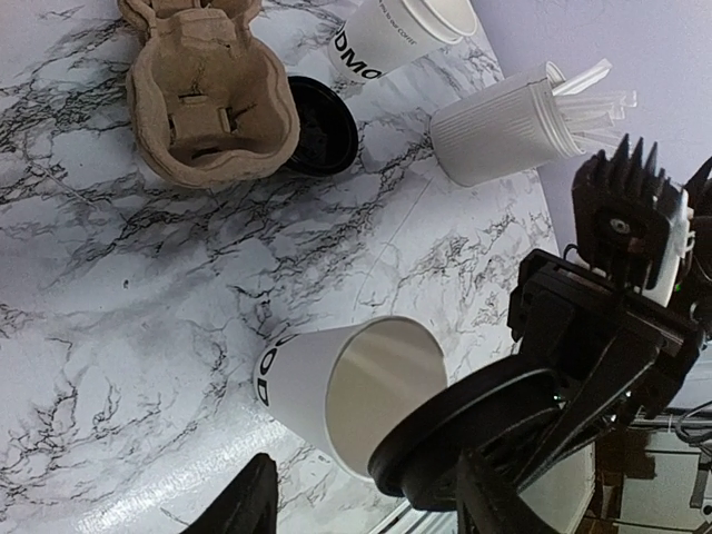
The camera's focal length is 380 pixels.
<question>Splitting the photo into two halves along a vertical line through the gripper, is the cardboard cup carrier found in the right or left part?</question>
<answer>left</answer>
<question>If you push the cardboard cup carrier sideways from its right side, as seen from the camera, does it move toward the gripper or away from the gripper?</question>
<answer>away from the gripper</answer>
